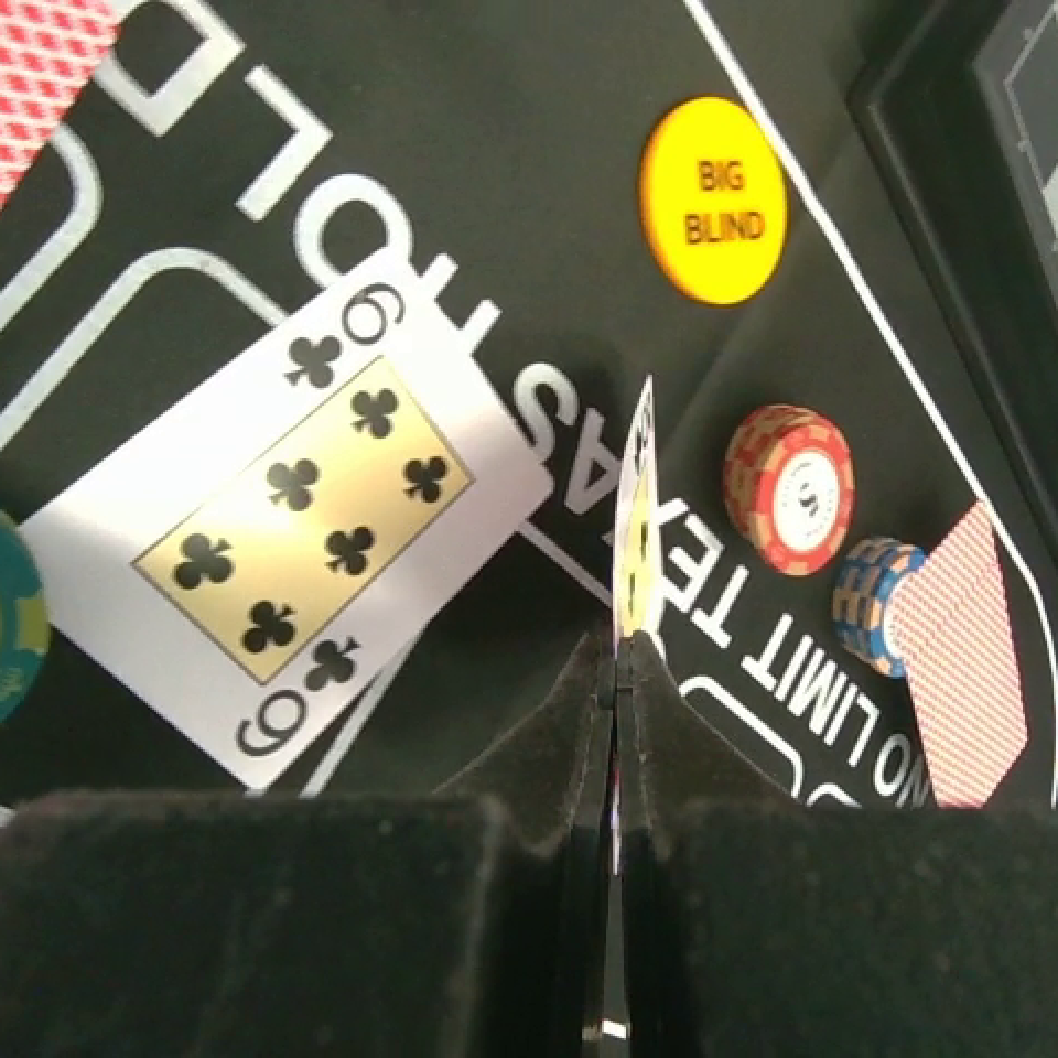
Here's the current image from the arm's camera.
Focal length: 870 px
Suppose someone stood far beyond both objects, looking straight back toward the camera. Which would be nearer to them, the red-backed card at <3, 65> or the red-white chip at <787, 479>?
[a] the red-white chip
[b] the red-backed card
a
Would turning the camera to the right make the red-backed card at <3, 65> drift toward the edge of the frame?
[a] yes
[b] no
a
Picture this frame reflected across its horizontal center line. On which side of the red-white chip at <787, 479>, right or left, does the red-backed card at <3, 65> land?
[a] left
[b] right
a
Trimming the picture from its left side, which would disappear sooner: the face-up card at <267, 541> or the red-white chip at <787, 479>?
[a] the red-white chip
[b] the face-up card
b
If you were aiming the camera, would you swing it left or right to put the face-up card at <267, 541> dead centre?
[a] right
[b] left
b
